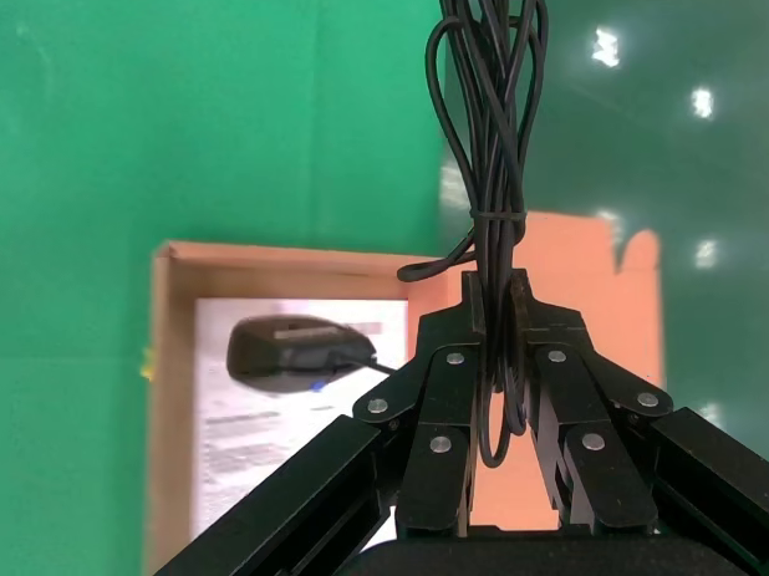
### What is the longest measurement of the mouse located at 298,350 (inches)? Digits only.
3.8

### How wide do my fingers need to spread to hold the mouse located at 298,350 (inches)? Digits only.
1.9

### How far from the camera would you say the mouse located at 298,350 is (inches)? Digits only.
13.6

